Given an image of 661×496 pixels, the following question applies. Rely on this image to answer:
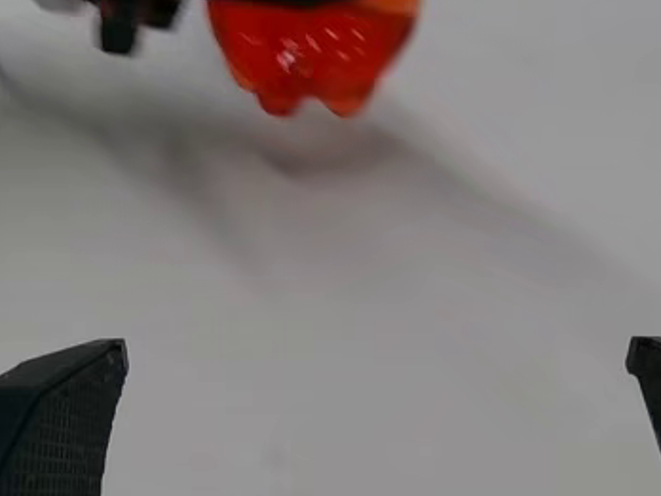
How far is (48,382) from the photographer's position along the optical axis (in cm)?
7.8

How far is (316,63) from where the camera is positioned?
0.298m

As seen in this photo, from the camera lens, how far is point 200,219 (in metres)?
0.315

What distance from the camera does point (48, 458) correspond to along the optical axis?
74 millimetres

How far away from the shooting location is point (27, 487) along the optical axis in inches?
2.68

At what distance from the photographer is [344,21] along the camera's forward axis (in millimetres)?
291

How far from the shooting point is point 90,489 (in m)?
0.087
